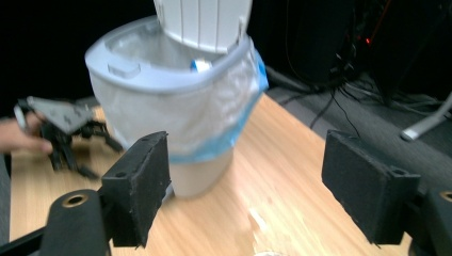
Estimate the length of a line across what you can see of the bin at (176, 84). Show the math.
Actual span ≈ 21.6 cm
Opposite edges: (104, 111), (265, 81)
Apparent span = √((265 - 104)² + (111 - 81)²) = 164 px
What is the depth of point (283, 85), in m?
1.83
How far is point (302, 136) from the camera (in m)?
0.55
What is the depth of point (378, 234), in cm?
6.9
